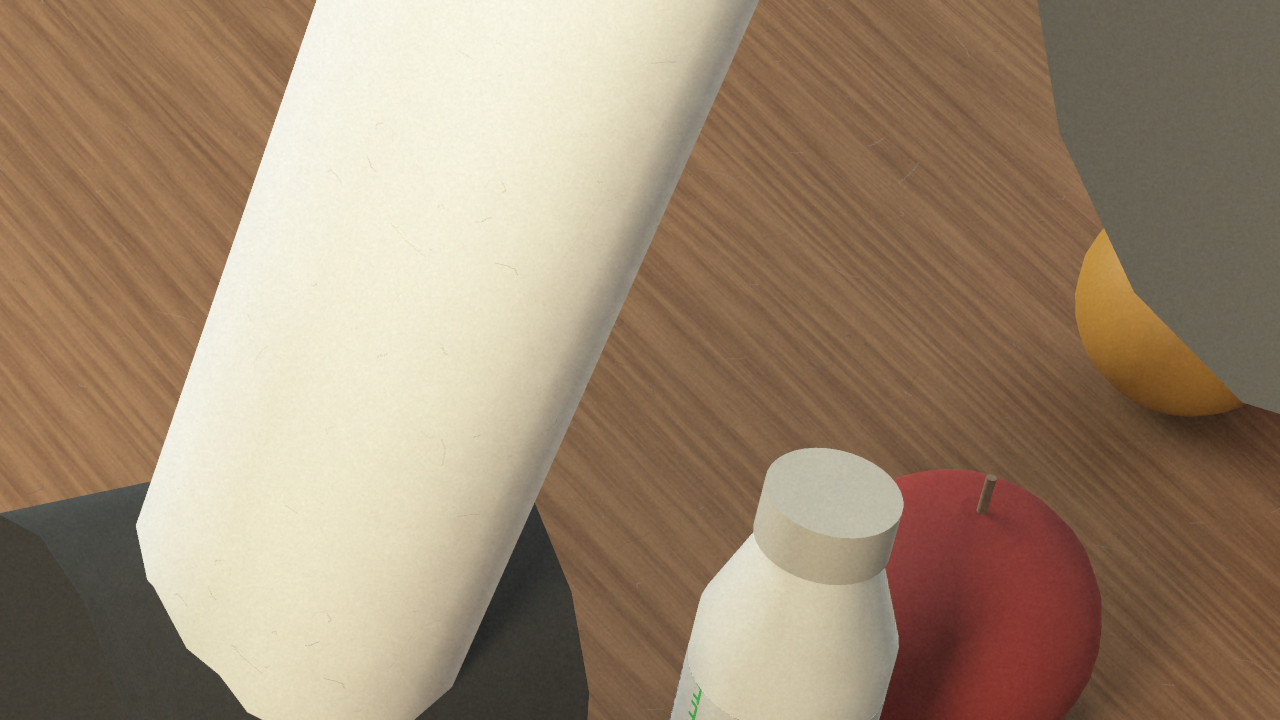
The bottle at pixel x=801, y=601 from the spot at x=965, y=535, distance, in mm? A rough figure will do. Say it as you would aloud.

One hundred two millimetres.

The spot at x=366, y=637 from the spot at x=90, y=409, distance, in mm? A rough figure will do. Say it as you would aloud.

Two hundred ninety-four millimetres.

The spot at x=872, y=347 from the spot at x=290, y=493, distance, in mm? A rough figure will do. Say it as you would aloud.

Four hundred six millimetres.

The spot at x=50, y=580 from the spot at x=901, y=695, distance, in mm? A rough figure will do. Say it as you would aloud.

Two hundred forty-five millimetres.

what is distance of the bottle at pixel x=801, y=601 to the camera
Report lengths in mm. A rough figure will do. Say it as you would aloud.

Nine hundred fifty-nine millimetres.

Would you say the spot at x=90, y=409 is behind the spot at x=366, y=637, depth-wise, from the camera's view?

Yes.

The spot at x=872, y=347 and the spot at x=50, y=580: which one is nearer to the camera?

The spot at x=50, y=580.

